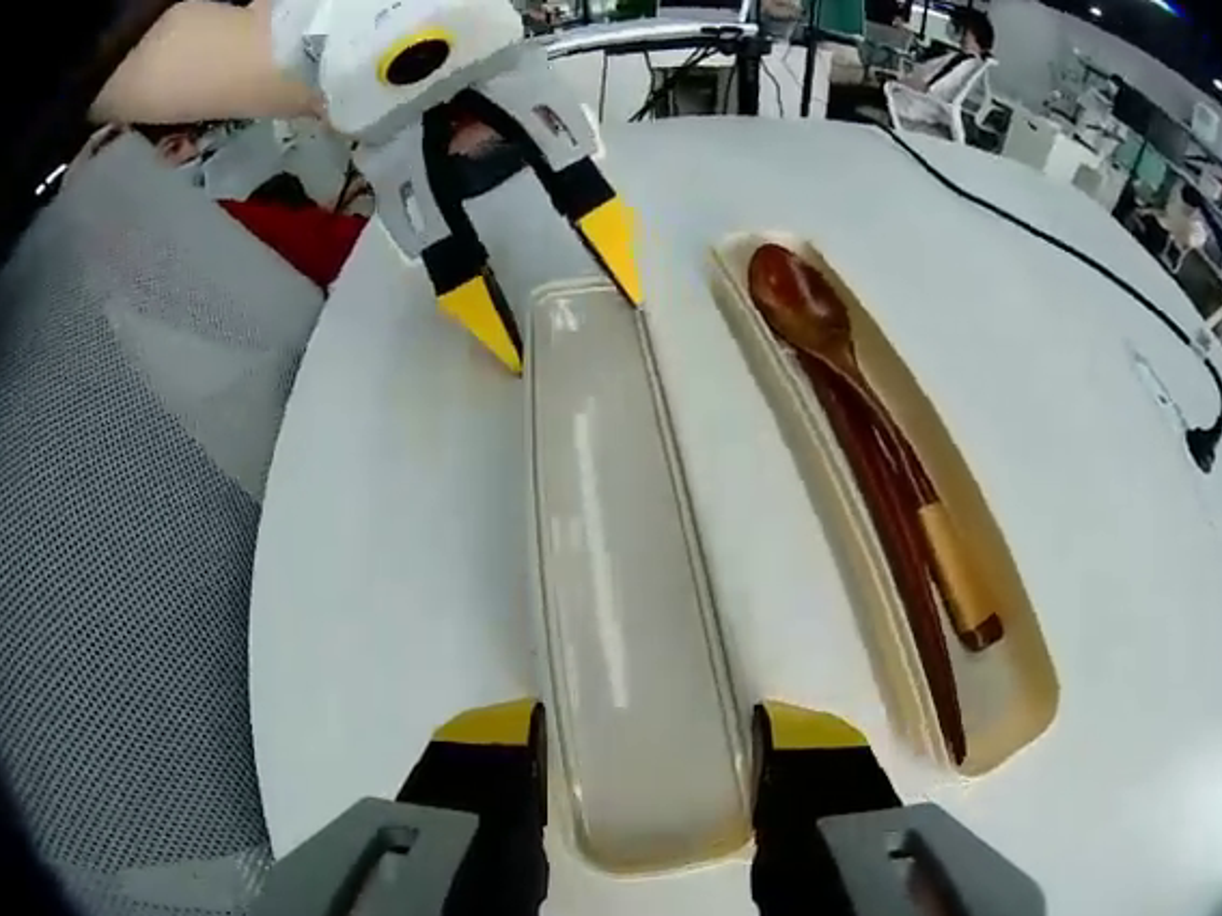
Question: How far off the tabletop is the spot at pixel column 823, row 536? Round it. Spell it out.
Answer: Zero centimetres

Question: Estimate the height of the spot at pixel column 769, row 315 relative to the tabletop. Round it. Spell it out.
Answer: Two centimetres

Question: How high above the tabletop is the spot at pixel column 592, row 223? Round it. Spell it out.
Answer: Five centimetres

